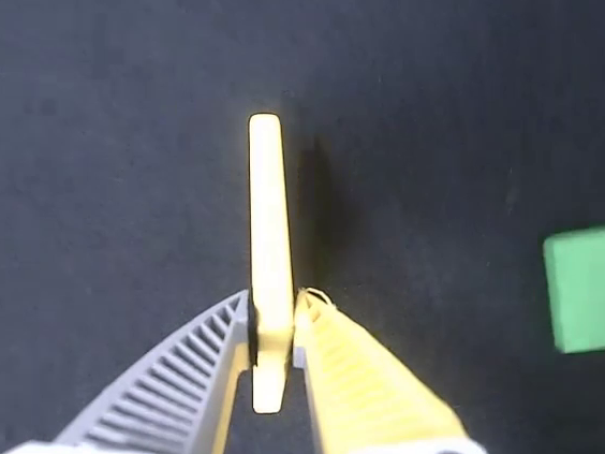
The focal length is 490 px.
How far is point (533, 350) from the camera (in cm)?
15.6
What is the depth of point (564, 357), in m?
0.15
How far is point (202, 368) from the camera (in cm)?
9.8
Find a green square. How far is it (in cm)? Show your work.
Pixel: (594, 288)
Edges: (590, 229), (604, 348)
Size in pixels = √((604 - 590)² + (348 - 229)²) = 120 px
Actual size ≈ 3.6 cm
Distance = focal length · actual size / size in pixels = 490 · 3.6 / 120 = 14.7 cm
